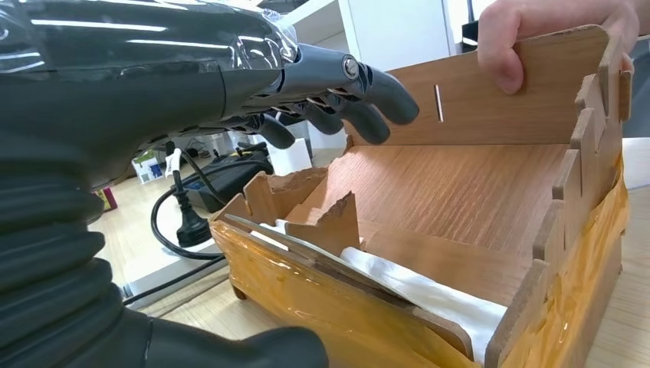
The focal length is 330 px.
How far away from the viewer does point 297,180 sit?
0.29 m

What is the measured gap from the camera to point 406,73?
0.831ft

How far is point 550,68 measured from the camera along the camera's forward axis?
19.3 cm

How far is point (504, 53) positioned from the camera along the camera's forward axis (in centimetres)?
19.6

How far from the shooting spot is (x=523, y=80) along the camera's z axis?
205 mm

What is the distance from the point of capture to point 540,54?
193 millimetres
